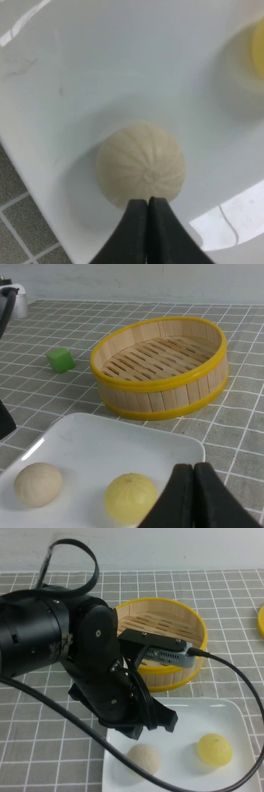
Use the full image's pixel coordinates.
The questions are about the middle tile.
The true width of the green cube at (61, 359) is 1.7 inches.
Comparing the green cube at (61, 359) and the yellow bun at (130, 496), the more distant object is the green cube.
